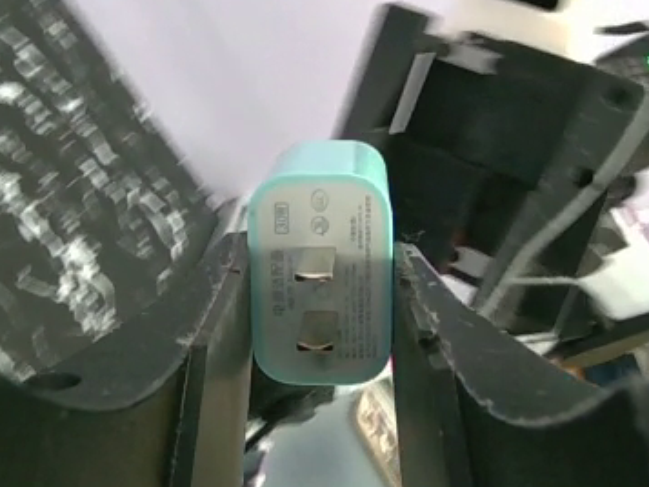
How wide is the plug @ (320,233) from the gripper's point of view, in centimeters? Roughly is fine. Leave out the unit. 3
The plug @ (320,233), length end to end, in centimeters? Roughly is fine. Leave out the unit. 5
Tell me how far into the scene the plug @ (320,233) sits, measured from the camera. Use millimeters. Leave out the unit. 130
